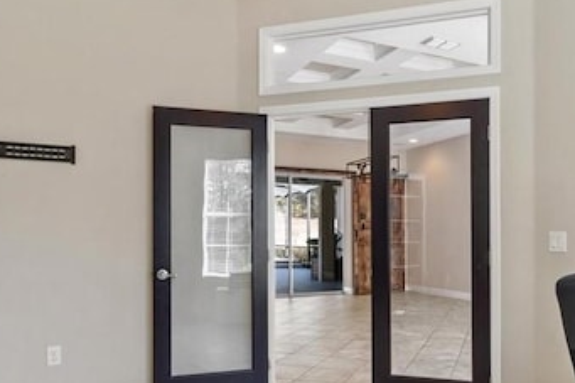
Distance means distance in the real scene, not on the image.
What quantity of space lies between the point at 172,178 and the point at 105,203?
49 centimetres

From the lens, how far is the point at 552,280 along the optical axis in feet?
9.70

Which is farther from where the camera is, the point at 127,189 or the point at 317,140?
the point at 317,140

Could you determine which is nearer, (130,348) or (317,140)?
(130,348)

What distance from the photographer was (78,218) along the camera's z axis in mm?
3694

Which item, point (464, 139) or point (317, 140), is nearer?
point (464, 139)

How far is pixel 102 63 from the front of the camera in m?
3.85

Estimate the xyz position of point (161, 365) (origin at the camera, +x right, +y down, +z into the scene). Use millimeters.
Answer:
(-897, 1264, 3664)

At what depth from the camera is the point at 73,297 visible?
3.63 metres

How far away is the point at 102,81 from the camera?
3837 mm

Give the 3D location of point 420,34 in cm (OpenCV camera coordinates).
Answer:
(123, -141, 460)

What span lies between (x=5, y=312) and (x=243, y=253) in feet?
5.21

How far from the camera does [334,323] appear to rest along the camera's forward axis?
6.88 m

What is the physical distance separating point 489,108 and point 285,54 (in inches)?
89.7

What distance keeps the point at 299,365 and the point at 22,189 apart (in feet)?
9.19

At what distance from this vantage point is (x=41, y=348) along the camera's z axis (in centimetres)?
354

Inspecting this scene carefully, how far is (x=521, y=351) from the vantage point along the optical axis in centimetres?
309

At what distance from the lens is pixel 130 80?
390 centimetres

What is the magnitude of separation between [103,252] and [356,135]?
21.2 ft

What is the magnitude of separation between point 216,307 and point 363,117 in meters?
5.22

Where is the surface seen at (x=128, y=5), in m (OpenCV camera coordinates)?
(-1.11, -1.32, 3.96)
